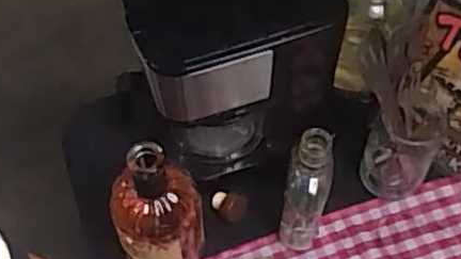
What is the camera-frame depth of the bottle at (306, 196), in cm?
73.9
